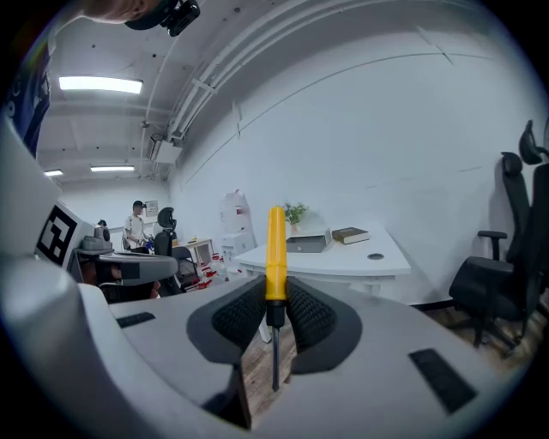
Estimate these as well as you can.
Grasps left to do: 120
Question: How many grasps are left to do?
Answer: There are 120 grasps left to do.

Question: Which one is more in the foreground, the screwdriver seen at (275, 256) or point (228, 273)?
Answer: The screwdriver seen at (275, 256).

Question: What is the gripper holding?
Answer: A screwdriver with a yellow handle

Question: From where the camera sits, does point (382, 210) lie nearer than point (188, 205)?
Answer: Yep.

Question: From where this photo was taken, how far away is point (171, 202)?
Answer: About 407.2 cm.

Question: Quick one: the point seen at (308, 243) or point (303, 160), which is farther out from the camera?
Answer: Point (303, 160).

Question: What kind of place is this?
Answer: It is an indoor office or workshop space with white walls, desks and office chairs.

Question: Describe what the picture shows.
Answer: A gripper with dark fingers holds a yellow-handled screwdriver in a white-walled room, with a white table carrying a laptop, a book and a green plant, black office chairs and people in the background.

